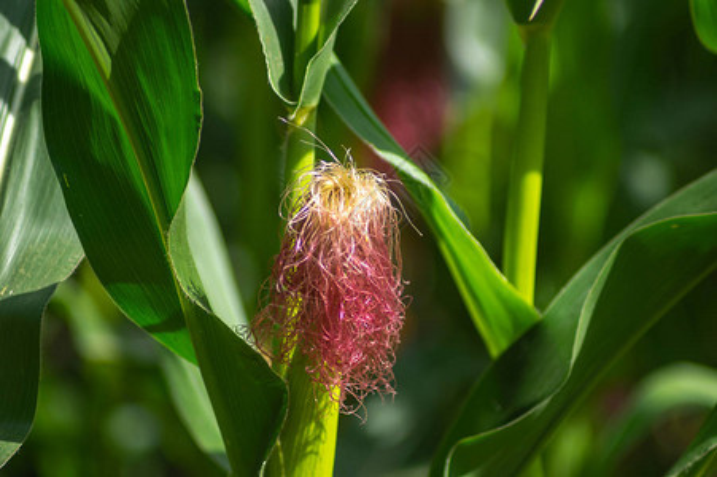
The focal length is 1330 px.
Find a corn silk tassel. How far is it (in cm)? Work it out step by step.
Pixel: (337, 283)
Edge pixels: (341, 166), (341, 407)
Span in the image = 407 - 166 = 241 px
True span ~ 9.9 cm
Distance from the camera = focal length * true span / span in the image = 1330 * 9.9 / 241 = 54.6 cm
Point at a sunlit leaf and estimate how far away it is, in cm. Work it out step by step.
Pixel: (442, 223)
Edge pixels: (331, 67), (519, 334)
Span in the image = sqrt((519 - 331)**2 + (334 - 67)**2) = 327 px
True span ~ 15.0 cm
Distance from the camera = focal length * true span / span in the image = 1330 * 15.0 / 327 = 61.0 cm
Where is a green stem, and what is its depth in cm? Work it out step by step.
Pixel: (528, 167)
Edge pixels: (519, 291), (541, 27)
Span in the image = sqrt((541 - 519)**2 + (291 - 27)**2) = 265 px
True span ~ 12.2 cm
Distance from the camera = focal length * true span / span in the image = 1330 * 12.2 / 265 = 61.2 cm
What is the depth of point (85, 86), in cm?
54.7
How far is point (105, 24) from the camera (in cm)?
51.2
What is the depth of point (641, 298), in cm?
59.8
